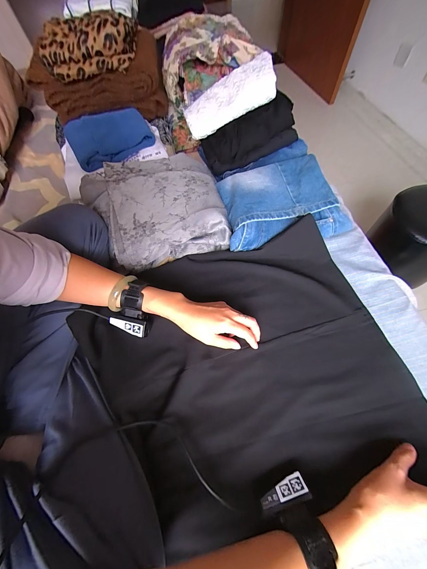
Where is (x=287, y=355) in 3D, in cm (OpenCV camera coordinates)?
(12.9, 12.6, 38.2)

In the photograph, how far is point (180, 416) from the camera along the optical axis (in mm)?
346

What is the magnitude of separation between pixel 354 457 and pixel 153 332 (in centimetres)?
36.9

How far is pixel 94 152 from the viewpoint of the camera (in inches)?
21.14

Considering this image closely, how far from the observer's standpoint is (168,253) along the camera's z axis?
481 mm

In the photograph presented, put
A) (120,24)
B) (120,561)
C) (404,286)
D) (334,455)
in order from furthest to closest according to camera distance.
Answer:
(120,24) → (404,286) → (334,455) → (120,561)

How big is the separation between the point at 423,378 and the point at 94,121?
33.57 inches

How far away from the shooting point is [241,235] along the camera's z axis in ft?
1.43

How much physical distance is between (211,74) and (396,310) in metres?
0.72

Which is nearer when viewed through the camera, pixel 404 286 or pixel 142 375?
pixel 142 375

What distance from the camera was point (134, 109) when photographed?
593 millimetres

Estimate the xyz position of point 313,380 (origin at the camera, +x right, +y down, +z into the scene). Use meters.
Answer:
(0.165, 0.160, 0.358)

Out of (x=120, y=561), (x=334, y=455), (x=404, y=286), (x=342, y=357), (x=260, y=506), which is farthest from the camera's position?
(x=404, y=286)

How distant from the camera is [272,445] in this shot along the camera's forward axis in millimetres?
311

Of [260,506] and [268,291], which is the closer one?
[260,506]

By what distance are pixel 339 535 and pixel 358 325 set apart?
0.29m

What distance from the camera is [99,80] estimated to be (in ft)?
1.86

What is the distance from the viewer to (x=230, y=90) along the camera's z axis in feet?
1.70

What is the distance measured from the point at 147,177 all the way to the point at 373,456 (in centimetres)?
60.8

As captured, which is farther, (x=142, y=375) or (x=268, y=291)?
(x=268, y=291)

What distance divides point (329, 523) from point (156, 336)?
1.131 ft

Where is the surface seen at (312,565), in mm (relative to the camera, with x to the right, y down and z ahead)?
(99, 284, 210)

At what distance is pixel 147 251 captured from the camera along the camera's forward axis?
1.432 ft
